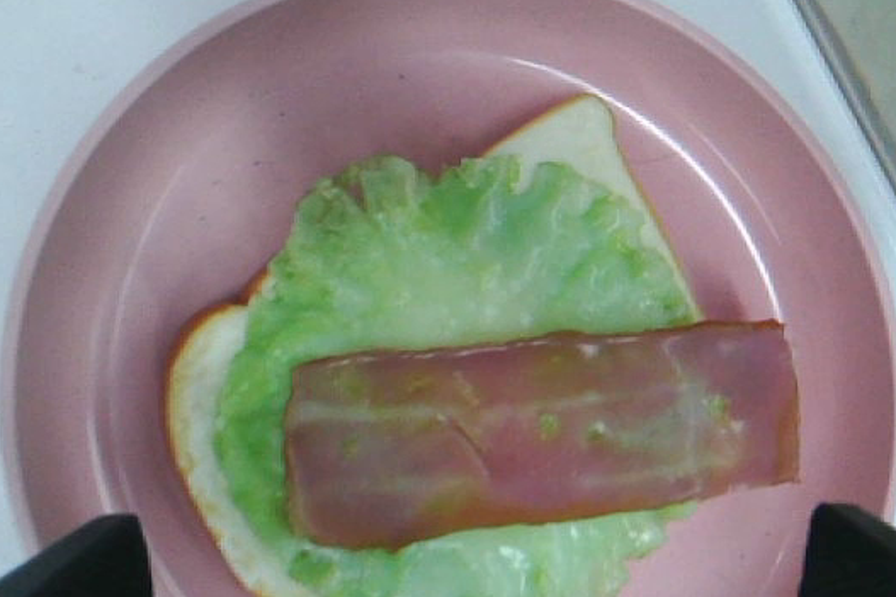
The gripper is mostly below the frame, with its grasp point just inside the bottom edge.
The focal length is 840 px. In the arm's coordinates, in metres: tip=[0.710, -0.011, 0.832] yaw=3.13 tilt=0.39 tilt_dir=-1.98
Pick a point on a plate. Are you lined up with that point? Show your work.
Plate: at (322, 75)
Where the gripper would land: (424, 491)
Offset right in the picture: about -0.023 m
Offset up in the picture: about 0.096 m
Picture right, in the arm's axes = (cos(yaw), sin(yaw)) = (cos(3.13), sin(3.13)) = (-1.000, 0.012)
Picture up, in the arm's axes = (-sin(yaw), cos(yaw)) = (-0.012, -1.000)
Move = offset right * picture right + offset up * picture up = -0.023 * (-1.000, 0.012) + 0.096 * (-0.012, -1.000) = (0.022, -0.096) m
Goal = tip + move = (0.710, -0.011) + (0.022, -0.096) = (0.732, -0.107) m
Length of the move = sqrt(0.022^2 + (-0.096)^2) = 0.098 m
Lined up (within 0.02 m)? 0.098 >= 0.02, so no
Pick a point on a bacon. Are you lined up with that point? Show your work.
Bacon: at (556, 427)
Where the gripper would land: (424, 491)
Offset right in the picture: about 0.032 m
Offset up in the picture: about 0.014 m
Picture right, in the arm's axes = (cos(yaw), sin(yaw)) = (cos(3.13), sin(3.13)) = (-1.000, 0.012)
Picture up, in the arm's axes = (-sin(yaw), cos(yaw)) = (-0.012, -1.000)
Move = offset right * picture right + offset up * picture up = 0.032 * (-1.000, 0.012) + 0.014 * (-0.012, -1.000) = (-0.032, -0.014) m
Goal = tip + move = (0.710, -0.011) + (-0.032, -0.014) = (0.678, -0.025) m
Length of the move = sqrt((-0.032)^2 + (-0.014)^2) = 0.035 m
Lined up (within 0.02 m)? 0.035 >= 0.02, so no
